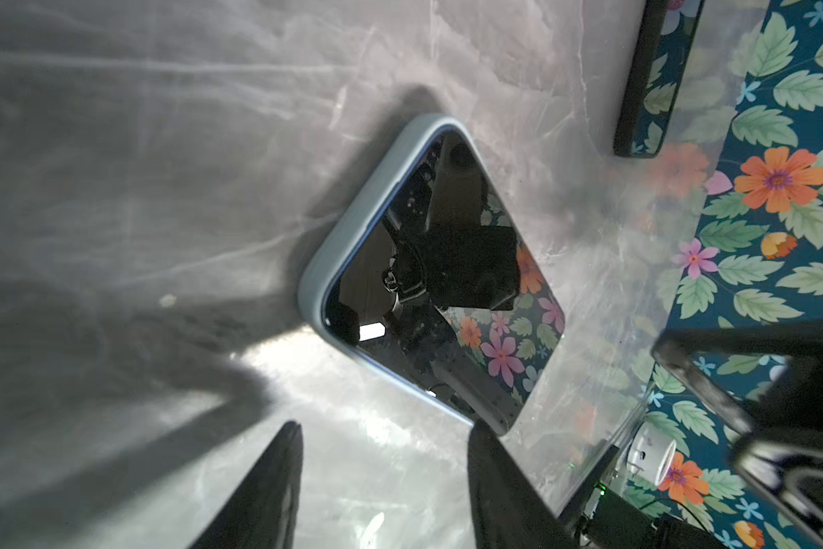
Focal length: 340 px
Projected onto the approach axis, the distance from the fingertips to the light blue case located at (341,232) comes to 28 millimetres.
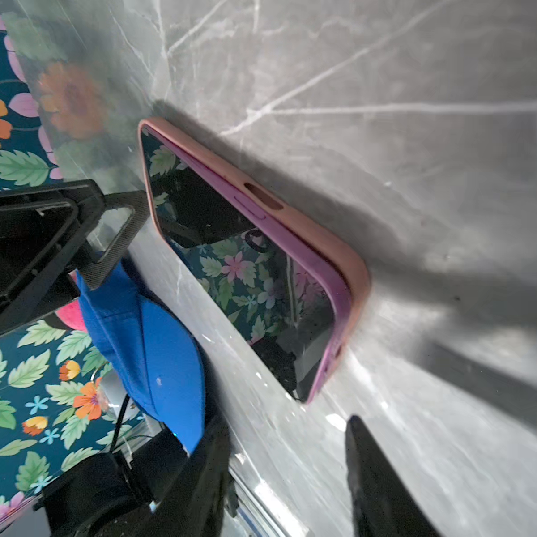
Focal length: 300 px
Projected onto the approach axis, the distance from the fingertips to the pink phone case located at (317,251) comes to 30 millimetres.
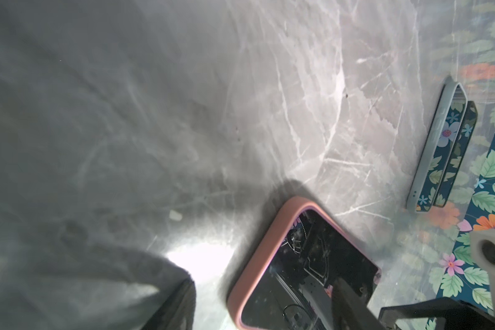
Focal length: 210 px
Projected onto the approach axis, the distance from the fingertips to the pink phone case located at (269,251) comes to 19 millimetres.
